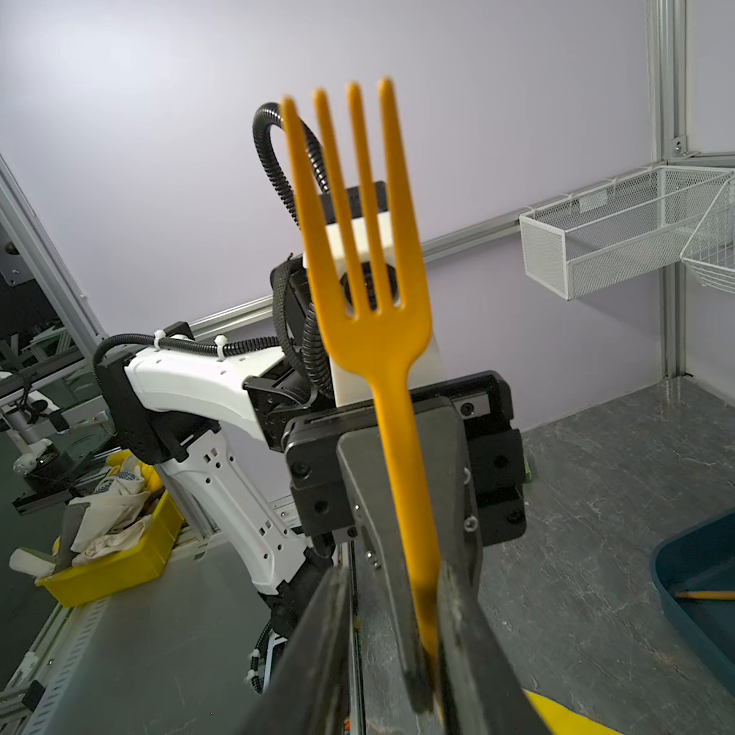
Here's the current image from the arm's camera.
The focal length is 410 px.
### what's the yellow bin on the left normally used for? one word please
storage

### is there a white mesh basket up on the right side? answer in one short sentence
yes, there's a white mesh basket on the right.

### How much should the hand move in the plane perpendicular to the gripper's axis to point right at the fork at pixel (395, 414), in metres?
right by 0.002 meters, then up by 0.035 meters

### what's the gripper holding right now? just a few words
an orange fork

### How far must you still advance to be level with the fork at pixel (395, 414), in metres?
0.015 meters

